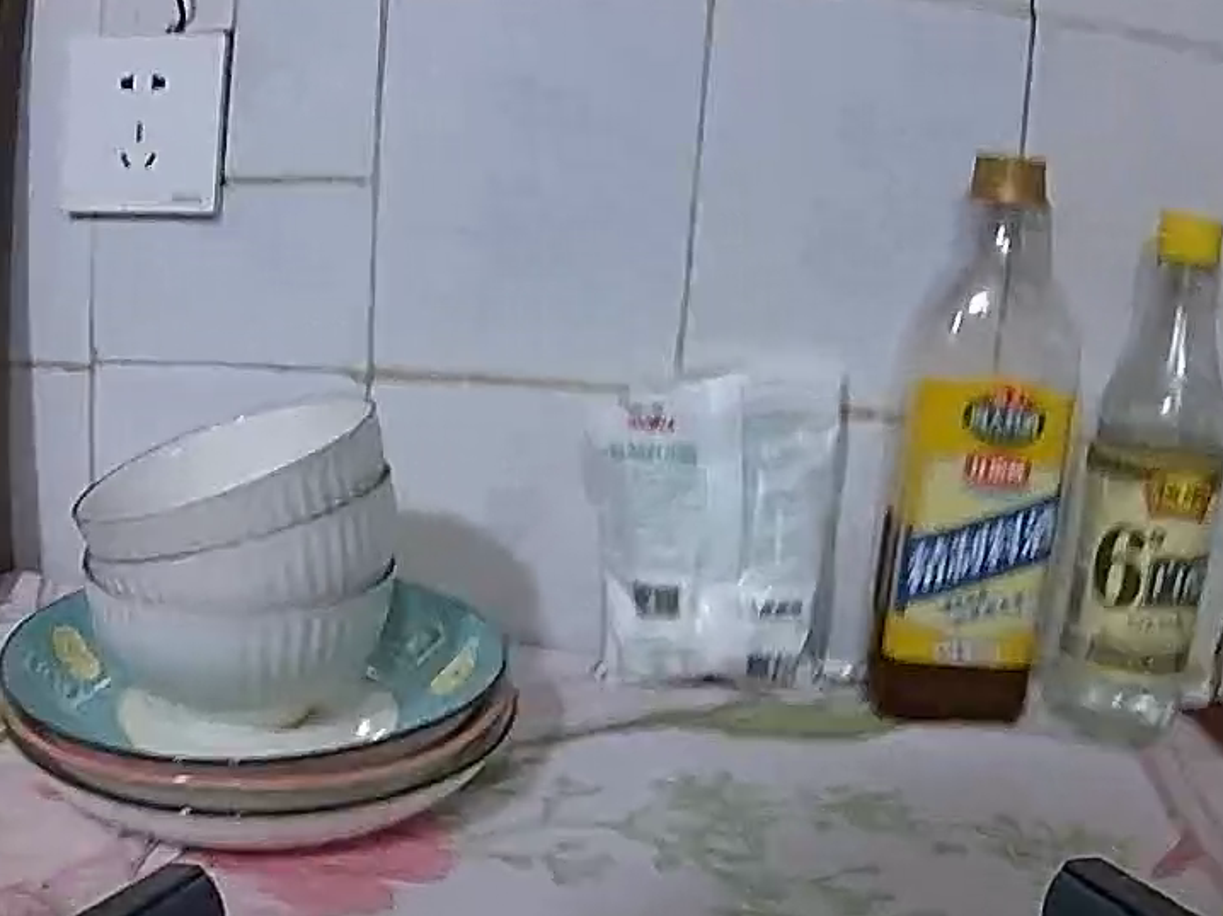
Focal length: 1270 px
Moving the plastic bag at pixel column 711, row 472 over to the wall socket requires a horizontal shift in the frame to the left.
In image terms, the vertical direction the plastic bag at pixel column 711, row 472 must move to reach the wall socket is up.
